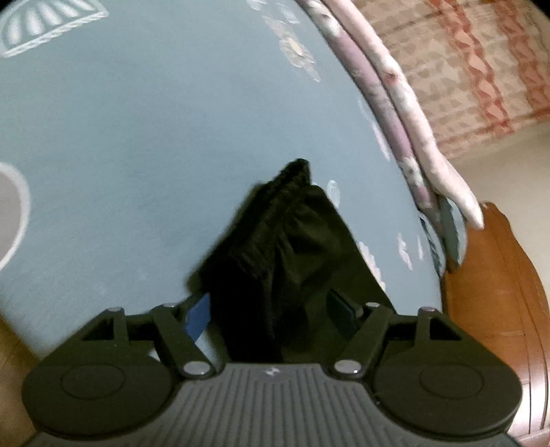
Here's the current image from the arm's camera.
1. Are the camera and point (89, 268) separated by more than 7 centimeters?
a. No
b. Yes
b
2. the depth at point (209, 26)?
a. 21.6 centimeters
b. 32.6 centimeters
a
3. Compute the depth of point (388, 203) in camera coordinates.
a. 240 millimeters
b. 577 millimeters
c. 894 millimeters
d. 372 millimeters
b
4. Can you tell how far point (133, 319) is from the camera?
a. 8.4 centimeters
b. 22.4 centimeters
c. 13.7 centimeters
a
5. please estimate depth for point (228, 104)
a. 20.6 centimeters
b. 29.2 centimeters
a
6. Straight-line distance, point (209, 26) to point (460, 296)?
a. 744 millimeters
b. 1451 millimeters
b
